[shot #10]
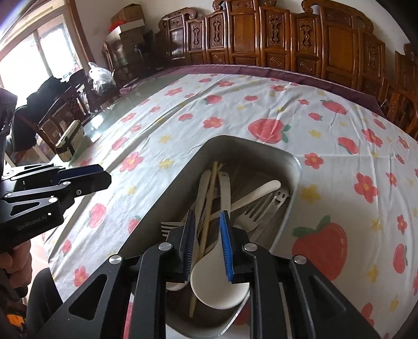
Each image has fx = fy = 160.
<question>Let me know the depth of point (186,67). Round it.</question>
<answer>122 centimetres</answer>
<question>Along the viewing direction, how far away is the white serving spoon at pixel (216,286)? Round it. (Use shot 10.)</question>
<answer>12 centimetres</answer>
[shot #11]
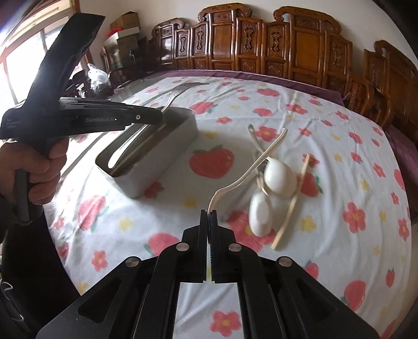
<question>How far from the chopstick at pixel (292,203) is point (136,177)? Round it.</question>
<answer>23 centimetres</answer>
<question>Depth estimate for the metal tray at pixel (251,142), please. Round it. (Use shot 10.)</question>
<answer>20 centimetres</answer>
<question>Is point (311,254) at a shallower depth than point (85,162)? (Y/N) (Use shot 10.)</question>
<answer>Y</answer>
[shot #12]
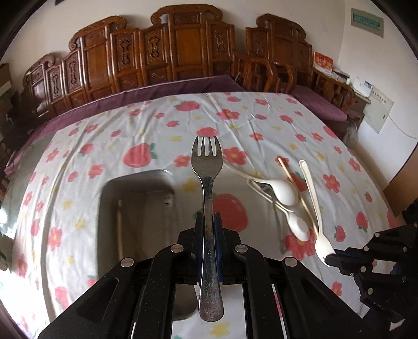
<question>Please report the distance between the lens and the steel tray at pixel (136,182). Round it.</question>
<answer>24 centimetres</answer>
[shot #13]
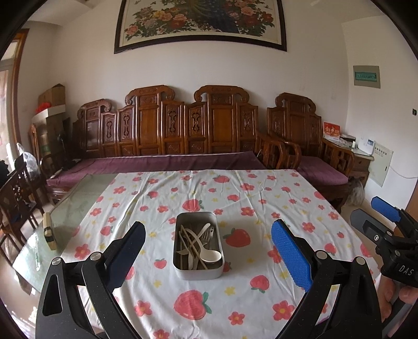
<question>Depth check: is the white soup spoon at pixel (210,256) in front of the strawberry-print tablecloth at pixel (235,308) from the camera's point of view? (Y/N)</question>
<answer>N</answer>
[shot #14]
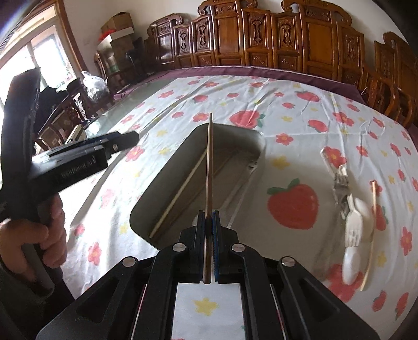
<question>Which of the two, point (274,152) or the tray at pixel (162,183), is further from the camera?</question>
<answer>point (274,152)</answer>
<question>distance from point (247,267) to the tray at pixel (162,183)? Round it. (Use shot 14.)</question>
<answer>19 centimetres</answer>
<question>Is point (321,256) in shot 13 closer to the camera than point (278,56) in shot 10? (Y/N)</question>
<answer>Y</answer>
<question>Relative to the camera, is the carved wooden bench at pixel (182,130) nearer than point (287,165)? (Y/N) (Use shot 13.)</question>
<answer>N</answer>
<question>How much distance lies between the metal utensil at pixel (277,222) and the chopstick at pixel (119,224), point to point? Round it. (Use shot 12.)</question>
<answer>26 centimetres</answer>
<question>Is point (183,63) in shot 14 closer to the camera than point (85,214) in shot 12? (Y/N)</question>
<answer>N</answer>
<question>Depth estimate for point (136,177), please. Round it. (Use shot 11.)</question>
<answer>23 centimetres</answer>
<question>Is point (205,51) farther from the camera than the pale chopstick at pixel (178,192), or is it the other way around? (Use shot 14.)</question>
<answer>point (205,51)</answer>
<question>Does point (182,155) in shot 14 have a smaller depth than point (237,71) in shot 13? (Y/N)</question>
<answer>Y</answer>
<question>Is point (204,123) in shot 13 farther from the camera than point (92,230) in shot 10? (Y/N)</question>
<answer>Y</answer>
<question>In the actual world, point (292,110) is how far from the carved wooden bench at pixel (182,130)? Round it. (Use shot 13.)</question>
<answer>113 centimetres</answer>
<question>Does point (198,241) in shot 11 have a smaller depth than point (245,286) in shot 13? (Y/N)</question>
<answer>Y</answer>
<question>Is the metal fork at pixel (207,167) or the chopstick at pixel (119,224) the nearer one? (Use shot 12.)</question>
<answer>the metal fork</answer>
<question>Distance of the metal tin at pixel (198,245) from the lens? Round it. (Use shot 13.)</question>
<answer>43 centimetres</answer>
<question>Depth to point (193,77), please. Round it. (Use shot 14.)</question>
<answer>64 centimetres</answer>
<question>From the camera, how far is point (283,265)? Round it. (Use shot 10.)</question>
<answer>7 centimetres</answer>
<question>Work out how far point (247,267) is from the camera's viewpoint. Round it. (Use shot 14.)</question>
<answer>6 centimetres</answer>
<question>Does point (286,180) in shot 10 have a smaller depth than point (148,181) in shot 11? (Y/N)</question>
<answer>Y</answer>
